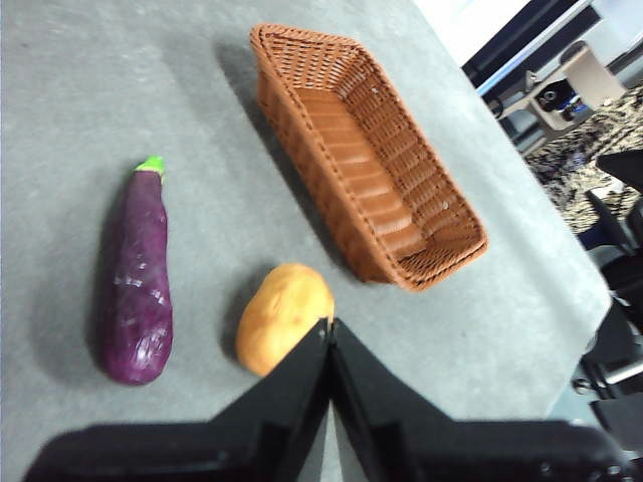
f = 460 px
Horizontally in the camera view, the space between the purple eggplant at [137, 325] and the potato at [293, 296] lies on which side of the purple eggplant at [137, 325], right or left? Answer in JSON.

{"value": "right"}

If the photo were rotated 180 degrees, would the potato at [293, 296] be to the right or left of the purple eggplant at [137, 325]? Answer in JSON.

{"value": "left"}

